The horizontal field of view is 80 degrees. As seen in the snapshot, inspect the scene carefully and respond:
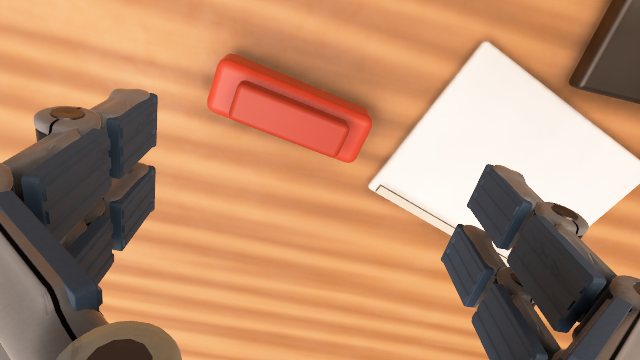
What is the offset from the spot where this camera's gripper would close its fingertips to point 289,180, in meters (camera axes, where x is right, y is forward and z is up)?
(-0.028, 0.220, 0.002)

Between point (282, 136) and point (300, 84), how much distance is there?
47mm

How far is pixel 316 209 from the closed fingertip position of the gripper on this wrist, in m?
0.238

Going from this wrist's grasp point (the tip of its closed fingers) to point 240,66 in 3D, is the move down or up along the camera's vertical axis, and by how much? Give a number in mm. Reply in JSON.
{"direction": "up", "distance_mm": 87}

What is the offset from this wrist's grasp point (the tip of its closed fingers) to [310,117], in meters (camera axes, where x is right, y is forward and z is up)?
(-0.006, 0.137, 0.049)

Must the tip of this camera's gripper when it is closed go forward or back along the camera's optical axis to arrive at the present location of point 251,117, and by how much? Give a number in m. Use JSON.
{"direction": "forward", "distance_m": 0.136}

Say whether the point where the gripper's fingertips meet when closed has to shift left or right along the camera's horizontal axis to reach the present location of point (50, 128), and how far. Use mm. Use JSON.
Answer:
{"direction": "left", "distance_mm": 65}

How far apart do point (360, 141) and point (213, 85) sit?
4.82 inches

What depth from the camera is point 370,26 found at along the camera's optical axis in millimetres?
303

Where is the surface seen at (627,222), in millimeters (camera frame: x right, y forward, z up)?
(319, 399, -44)

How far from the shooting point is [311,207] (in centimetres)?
38.4

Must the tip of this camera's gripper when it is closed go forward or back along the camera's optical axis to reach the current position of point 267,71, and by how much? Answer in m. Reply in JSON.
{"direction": "forward", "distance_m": 0.150}

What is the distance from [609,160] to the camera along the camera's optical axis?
355 millimetres

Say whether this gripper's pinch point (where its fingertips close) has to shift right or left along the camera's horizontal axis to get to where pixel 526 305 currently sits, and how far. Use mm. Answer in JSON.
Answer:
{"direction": "right", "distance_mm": 67}

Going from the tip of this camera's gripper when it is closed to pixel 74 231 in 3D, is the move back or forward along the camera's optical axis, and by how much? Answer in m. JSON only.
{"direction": "back", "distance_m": 0.044}

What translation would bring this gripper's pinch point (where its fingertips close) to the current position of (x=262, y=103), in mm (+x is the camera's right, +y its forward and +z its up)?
(-40, 131, 58)

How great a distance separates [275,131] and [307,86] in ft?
0.162

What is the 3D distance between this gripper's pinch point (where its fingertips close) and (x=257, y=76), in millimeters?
167

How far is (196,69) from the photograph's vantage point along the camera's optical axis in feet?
1.040

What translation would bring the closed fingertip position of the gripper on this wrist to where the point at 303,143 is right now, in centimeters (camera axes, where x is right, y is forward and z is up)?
(-1.1, 14.6, 3.0)
